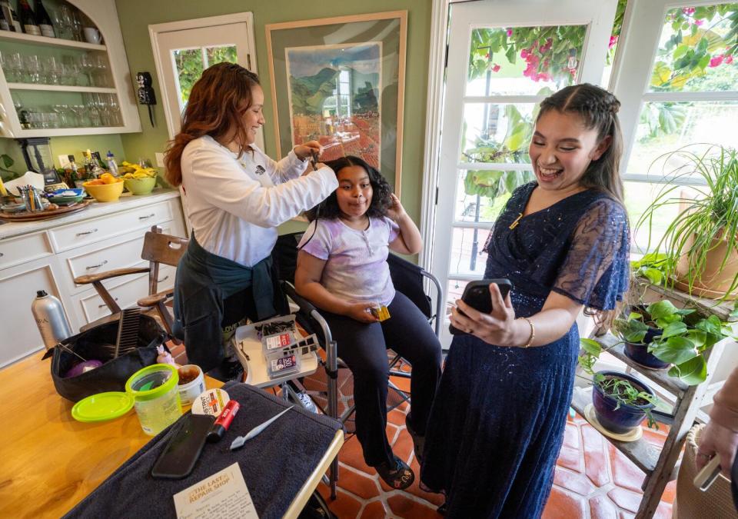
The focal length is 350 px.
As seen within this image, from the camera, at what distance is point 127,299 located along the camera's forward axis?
271 cm

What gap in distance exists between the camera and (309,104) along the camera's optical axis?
2.26 m

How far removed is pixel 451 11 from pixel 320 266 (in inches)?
58.2

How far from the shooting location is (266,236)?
1402mm

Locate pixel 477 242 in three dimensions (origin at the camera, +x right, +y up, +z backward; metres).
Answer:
(0.67, 0.10, -2.17)

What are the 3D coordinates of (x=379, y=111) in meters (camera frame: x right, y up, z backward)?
(0.06, 0.90, -2.11)

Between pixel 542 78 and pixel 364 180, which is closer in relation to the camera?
pixel 364 180

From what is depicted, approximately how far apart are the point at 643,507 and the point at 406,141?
200cm

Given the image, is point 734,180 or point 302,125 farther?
point 302,125

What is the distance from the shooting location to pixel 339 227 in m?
1.49

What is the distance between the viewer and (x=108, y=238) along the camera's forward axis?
2.50m

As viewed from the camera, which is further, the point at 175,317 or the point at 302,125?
the point at 302,125

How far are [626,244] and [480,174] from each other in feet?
4.02

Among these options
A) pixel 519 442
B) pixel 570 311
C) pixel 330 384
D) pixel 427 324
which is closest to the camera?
pixel 570 311

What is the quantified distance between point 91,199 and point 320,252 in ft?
7.03

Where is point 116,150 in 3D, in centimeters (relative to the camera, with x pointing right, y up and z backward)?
(-223, 96, -308)

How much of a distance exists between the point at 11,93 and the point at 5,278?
132 centimetres

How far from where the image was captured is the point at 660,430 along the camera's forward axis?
1800 millimetres

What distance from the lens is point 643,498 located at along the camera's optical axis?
1.32 m

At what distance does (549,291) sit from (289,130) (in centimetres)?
202

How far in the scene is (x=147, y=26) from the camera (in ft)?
8.38

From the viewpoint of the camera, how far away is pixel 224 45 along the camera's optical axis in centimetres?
238

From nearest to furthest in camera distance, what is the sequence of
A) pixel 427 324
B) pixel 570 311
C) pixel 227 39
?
1. pixel 570 311
2. pixel 427 324
3. pixel 227 39
